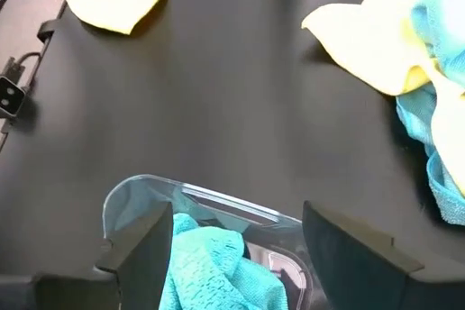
Measured left/right from the fingertips, the teal towel at 454,22 sits 202 millimetres to the right.
Measured at the fingertips, my distance to the yellow cloth at 364,31 is 331 millimetres.
Only counting the approach direction, the teal towel at 454,22 is forward of the fingertip plane by 182 millimetres.
In the wrist camera frame, the gripper points at the teal towel at 454,22 by going up.
